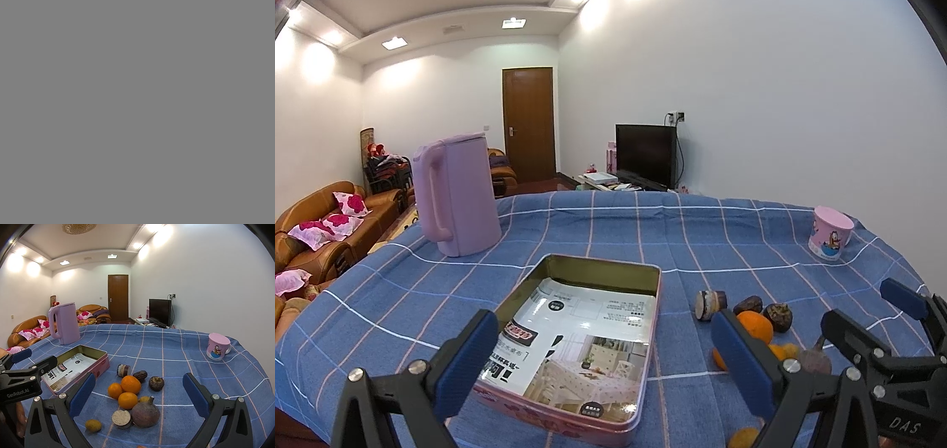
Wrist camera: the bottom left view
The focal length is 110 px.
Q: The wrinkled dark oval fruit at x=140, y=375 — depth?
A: Depth: 9.7 in.
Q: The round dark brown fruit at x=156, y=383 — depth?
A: Depth: 9.1 in.
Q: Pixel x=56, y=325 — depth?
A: Depth: 99.9 in.
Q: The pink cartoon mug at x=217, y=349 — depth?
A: Depth: 12.5 in.
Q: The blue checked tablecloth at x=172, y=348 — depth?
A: Depth: 17.1 in.
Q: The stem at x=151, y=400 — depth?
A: Depth: 6.0 in.
